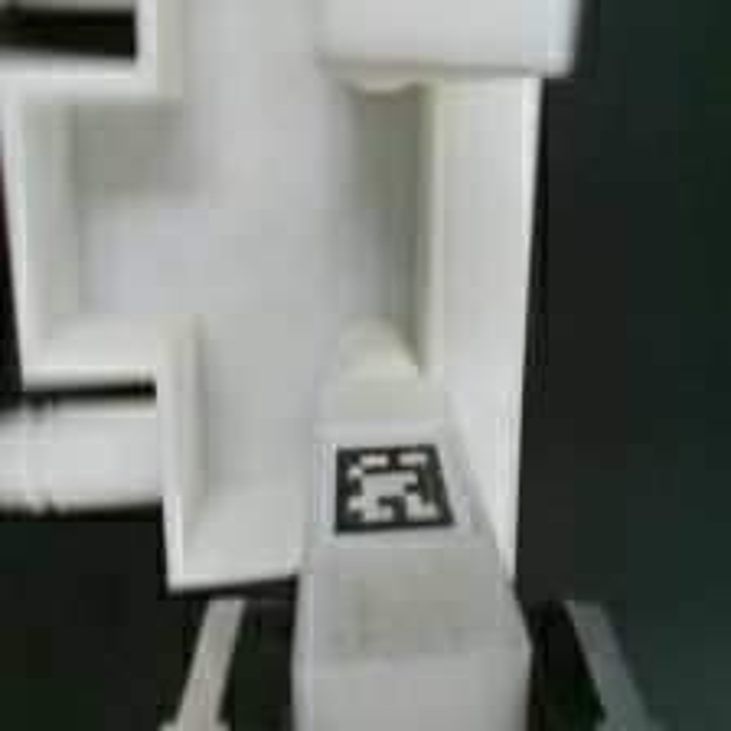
Query: Judge whether pixel (x=119, y=207) lies more than 200 millimetres away from the camera.
Result: no
Query: What's the distance to pixel (x=11, y=527) from the camera position? Report lengths in mm. Reply in plain English.
Result: It's roughly 157 millimetres from the lens.
Query: Quick one: depth of pixel (x=559, y=197)? Report lengths in mm. Reply in plain English.
Result: Roughly 154 millimetres.
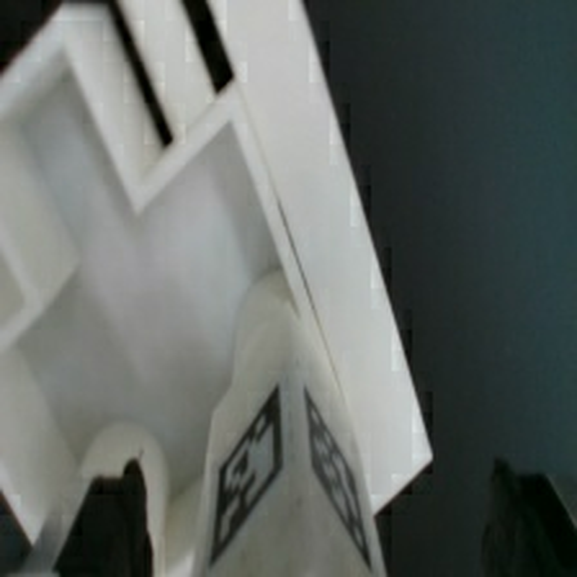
Query: Judge whether pixel (x=343, y=315) lies more than 100 millimetres away from the camera.
Result: yes
Query: What's the distance to pixel (x=253, y=405) from the camera position? Report lengths in mm. Reply in plain English.
Result: It's roughly 106 millimetres from the lens.
Query: Quick one: depth of pixel (x=86, y=220)? Report lengths in mm. Reply in plain English.
Result: Roughly 142 millimetres.
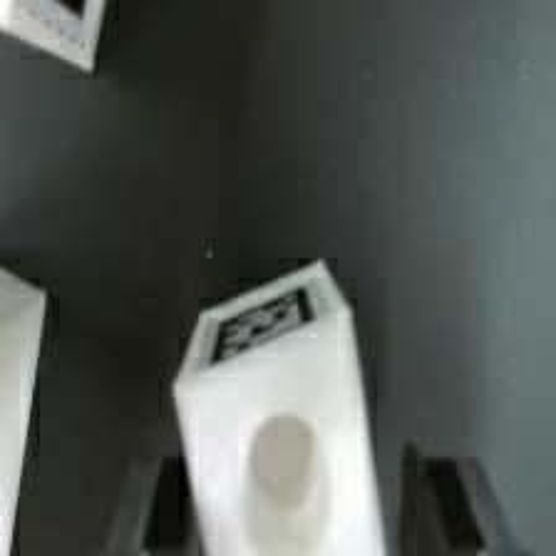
Query: Judge whether pixel (x=440, y=403) lies more than 70 millimetres away from the camera.
Result: yes
Query: What's the distance to pixel (x=371, y=83) from the camera position? Report lengths in mm. Reply in plain English.
Result: It's roughly 92 millimetres from the lens.
Query: Quick one: depth of pixel (x=147, y=336)? Report lengths in mm. Reply in plain English.
Result: Roughly 96 millimetres.
